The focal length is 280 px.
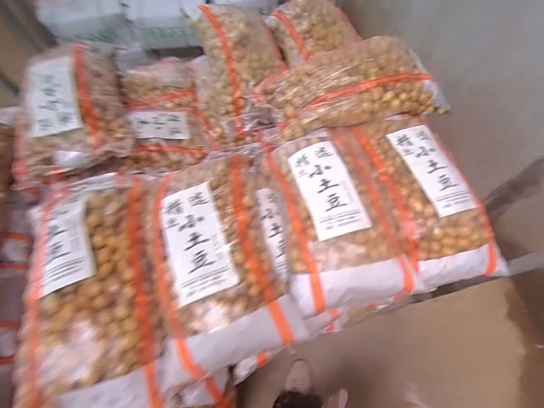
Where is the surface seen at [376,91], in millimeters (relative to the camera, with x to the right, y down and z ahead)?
(323, -350, 861)

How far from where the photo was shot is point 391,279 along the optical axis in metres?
0.672

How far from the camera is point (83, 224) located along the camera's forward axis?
0.671 m

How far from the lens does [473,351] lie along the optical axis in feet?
4.128

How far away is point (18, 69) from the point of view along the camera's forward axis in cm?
107.7

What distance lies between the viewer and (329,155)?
0.785 metres

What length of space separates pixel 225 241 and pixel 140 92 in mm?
802

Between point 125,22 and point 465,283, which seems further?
point 125,22

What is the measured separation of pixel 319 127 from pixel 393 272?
1.607 ft

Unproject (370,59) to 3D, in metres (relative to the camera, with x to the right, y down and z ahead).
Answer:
(0.309, -0.451, 0.868)

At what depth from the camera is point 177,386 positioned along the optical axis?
61.8 centimetres

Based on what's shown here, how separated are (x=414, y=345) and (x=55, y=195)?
1.487 meters

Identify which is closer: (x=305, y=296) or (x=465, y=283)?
(x=305, y=296)

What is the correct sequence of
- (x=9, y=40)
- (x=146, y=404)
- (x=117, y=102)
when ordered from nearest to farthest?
(x=146, y=404) → (x=117, y=102) → (x=9, y=40)

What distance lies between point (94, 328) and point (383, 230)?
69.0cm

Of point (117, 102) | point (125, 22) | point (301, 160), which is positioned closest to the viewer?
point (301, 160)

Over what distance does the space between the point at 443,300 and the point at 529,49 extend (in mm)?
1082

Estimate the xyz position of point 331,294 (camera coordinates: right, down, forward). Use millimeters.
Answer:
(141, 214, 660)

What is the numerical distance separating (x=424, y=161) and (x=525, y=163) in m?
0.689

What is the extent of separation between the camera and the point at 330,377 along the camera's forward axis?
113.9 centimetres

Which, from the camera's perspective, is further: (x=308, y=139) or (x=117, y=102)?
(x=117, y=102)

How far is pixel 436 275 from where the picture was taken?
73.9cm

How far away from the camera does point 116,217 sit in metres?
0.709
